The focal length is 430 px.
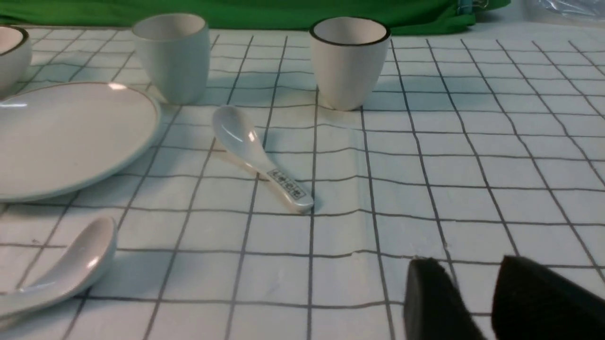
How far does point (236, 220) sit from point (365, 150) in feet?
0.461

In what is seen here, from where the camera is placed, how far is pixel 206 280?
0.950 ft

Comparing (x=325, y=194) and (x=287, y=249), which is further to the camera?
(x=325, y=194)

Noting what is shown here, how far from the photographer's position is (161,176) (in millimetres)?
371

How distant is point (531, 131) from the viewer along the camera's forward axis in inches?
16.68

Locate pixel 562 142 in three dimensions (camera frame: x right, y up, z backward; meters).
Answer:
(0.238, 0.034, -0.409)

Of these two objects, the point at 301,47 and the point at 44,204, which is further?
the point at 301,47

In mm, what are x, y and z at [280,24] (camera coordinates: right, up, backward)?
(-45, 220, -617)

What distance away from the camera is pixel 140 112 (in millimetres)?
426

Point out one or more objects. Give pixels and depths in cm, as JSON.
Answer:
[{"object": "plate", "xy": [61, 137], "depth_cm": 40.7}]

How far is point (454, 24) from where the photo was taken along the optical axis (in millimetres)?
613

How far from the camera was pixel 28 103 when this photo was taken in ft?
1.426

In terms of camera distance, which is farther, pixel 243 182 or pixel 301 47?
pixel 301 47

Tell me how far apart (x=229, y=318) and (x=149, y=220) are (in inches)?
4.43

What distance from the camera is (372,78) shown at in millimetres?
428

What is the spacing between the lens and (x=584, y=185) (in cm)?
36.0

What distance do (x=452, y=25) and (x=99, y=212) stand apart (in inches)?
20.40

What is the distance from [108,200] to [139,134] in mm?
78
